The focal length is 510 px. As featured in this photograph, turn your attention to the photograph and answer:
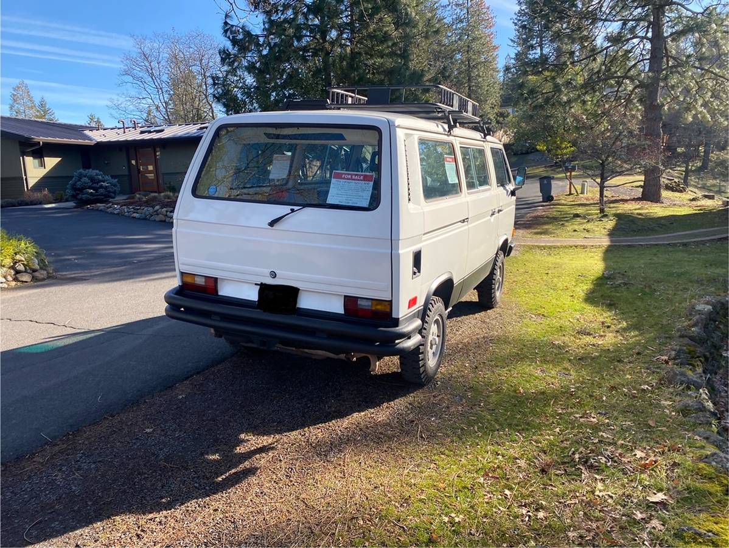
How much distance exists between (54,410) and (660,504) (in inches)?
173

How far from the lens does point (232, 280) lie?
4113mm

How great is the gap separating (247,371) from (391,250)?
217 cm

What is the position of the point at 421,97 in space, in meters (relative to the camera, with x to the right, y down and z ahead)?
(1.55, -4.83, 14.04)

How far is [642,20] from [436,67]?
9.01 m

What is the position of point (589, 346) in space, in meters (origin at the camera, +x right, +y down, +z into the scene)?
(2.41, 0.78, 5.50)

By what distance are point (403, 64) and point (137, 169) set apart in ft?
52.7

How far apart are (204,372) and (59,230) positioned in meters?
12.3

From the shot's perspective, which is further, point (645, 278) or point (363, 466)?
point (645, 278)

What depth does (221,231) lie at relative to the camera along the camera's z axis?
4.07m

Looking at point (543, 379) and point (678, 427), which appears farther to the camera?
point (543, 379)

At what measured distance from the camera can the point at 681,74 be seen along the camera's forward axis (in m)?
17.5

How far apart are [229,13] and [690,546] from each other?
8130mm

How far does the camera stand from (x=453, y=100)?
643 centimetres

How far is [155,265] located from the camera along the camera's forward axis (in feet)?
33.4

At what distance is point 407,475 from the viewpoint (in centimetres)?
328

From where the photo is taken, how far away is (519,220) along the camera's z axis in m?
17.0

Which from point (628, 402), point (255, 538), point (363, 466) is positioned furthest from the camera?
point (628, 402)

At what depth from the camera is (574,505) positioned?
2967mm

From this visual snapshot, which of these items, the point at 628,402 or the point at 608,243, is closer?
the point at 628,402

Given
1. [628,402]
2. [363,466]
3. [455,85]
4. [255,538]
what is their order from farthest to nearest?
[455,85] → [628,402] → [363,466] → [255,538]

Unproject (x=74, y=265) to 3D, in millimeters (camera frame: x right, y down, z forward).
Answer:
(-5734, -174, 10164)

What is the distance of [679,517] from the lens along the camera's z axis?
2855mm
